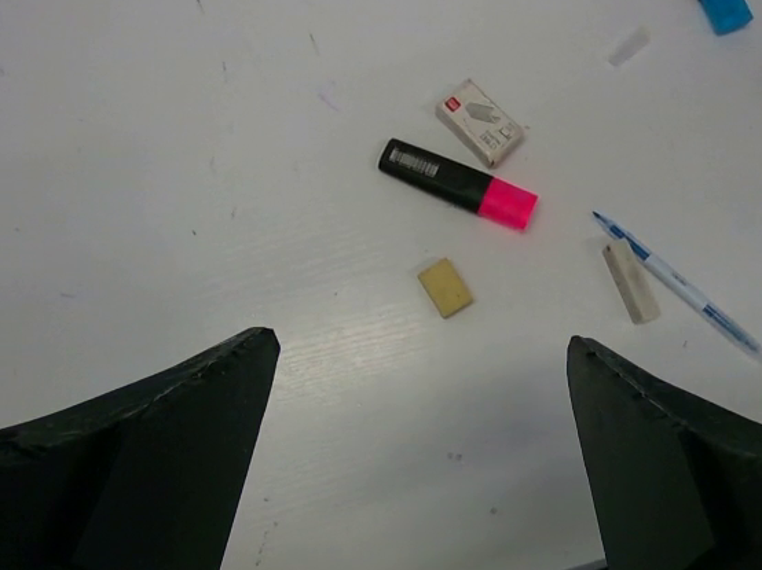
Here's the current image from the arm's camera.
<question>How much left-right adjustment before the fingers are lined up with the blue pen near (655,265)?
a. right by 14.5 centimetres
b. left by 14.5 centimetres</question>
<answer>a</answer>
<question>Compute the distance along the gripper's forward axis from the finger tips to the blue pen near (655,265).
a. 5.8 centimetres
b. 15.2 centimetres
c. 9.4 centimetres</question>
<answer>b</answer>
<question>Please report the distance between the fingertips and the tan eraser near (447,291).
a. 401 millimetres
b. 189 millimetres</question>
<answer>b</answer>
